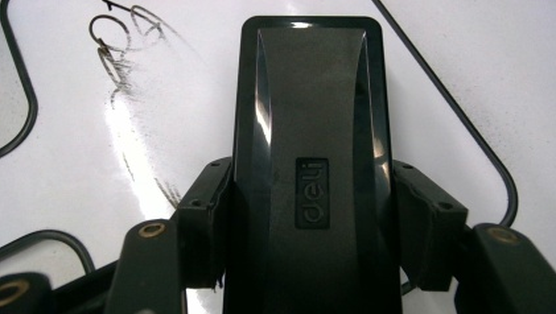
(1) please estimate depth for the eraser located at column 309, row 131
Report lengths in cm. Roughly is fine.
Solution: 8 centimeters
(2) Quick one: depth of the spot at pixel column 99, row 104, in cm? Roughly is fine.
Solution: 13 centimeters
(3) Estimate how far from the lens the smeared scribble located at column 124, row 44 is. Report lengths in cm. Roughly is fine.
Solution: 13 centimeters
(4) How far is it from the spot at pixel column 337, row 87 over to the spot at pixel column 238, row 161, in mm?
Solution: 35 millimeters
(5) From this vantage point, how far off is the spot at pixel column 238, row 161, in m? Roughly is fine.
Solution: 0.08 meters
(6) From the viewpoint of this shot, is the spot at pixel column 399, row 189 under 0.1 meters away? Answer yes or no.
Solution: yes
